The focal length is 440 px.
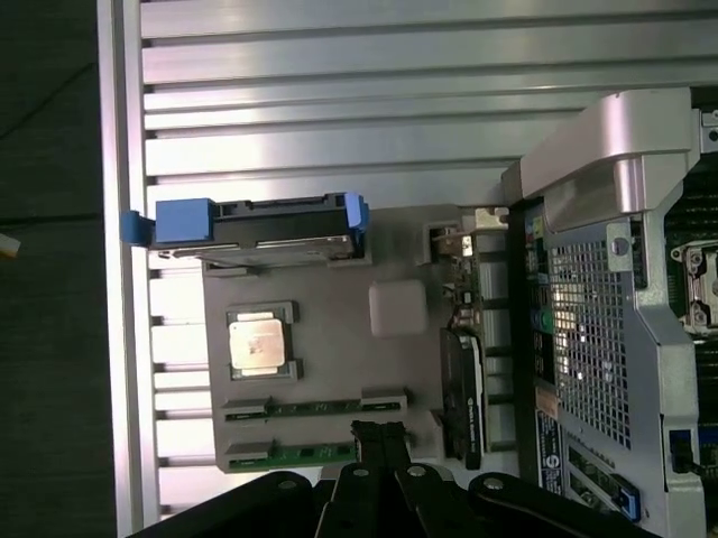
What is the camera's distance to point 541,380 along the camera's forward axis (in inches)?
13.23

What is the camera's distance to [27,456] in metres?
1.23

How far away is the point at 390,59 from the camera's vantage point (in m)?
0.38

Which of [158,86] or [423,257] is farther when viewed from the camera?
[158,86]

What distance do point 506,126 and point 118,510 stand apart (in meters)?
0.46

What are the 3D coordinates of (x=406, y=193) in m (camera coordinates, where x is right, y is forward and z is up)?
(0.041, 0.373, 0.068)

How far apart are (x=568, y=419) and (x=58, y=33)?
5.352 feet

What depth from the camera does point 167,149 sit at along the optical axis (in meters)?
0.38

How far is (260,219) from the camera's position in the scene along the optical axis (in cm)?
21.8

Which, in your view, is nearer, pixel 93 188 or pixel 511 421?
pixel 511 421

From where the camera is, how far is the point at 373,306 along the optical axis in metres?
0.23

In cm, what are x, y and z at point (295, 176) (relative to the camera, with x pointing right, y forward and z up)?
(-5.3, 37.5, 8.3)

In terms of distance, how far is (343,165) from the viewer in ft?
1.23

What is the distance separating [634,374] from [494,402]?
0.16 metres

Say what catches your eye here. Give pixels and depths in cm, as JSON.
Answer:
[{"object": "square silver processor chip", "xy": [260, 343], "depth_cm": 35.0}]

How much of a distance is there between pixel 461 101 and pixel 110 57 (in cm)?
30.5

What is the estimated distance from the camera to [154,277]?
1.240ft

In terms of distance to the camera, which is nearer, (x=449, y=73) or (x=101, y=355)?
(x=449, y=73)
